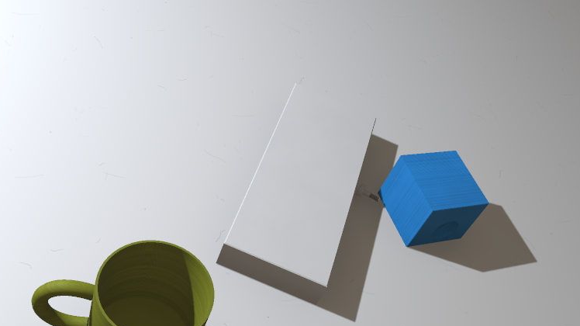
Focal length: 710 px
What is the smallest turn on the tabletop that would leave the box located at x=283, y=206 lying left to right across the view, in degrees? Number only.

74

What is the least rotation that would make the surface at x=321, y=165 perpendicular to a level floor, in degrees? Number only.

90

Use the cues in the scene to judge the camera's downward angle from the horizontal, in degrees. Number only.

44

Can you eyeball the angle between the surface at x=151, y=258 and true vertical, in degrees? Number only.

0

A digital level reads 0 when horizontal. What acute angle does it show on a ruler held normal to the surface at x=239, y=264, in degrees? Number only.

0

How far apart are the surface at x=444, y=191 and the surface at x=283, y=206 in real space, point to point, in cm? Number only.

14.5

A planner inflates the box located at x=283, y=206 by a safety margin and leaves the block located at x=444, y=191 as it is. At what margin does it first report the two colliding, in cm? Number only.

2.6

